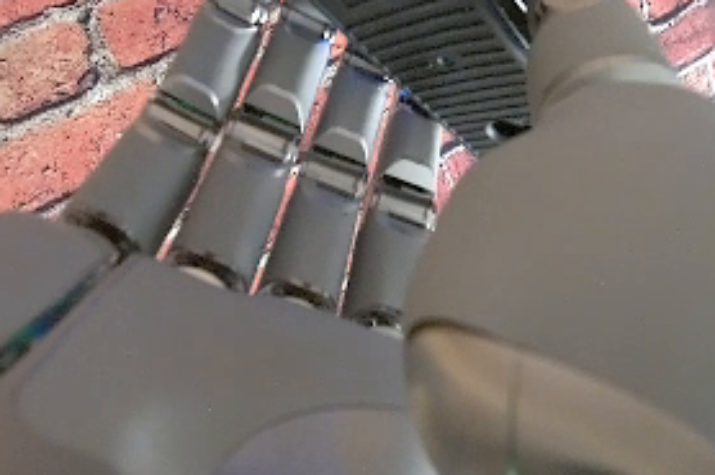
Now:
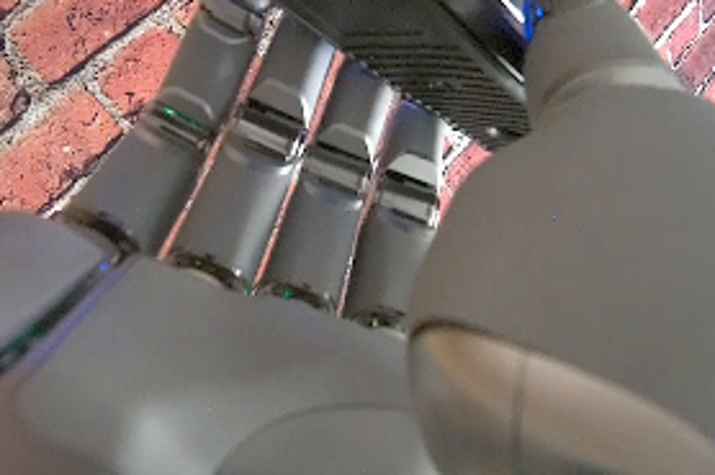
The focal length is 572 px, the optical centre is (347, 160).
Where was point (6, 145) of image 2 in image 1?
[64, 116]
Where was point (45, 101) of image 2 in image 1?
[112, 83]
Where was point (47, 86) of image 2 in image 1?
[119, 69]
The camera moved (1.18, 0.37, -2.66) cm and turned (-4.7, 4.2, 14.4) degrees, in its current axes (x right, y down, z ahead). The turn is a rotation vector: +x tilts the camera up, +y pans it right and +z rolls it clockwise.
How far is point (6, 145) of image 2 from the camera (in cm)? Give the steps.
Match in image 1: (64, 116)
Lens distortion: small
Corrected for the turn = (64, 116) rotated by (4.7, -4.2, -14.4) degrees = (0, 147)
Parallax in x = 0 - 6 = -6 px, too small to triangulate
Depth by eye ≈ 50.4 cm
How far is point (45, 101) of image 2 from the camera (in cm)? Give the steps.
Match in image 1: (112, 83)
Lens distortion: small
Corrected for the turn = (112, 83) rotated by (4.7, -4.2, -14.4) degrees = (40, 101)
Parallax in x = 40 - 45 = -5 px, too small to triangulate
Depth by eye ≈ 51.6 cm
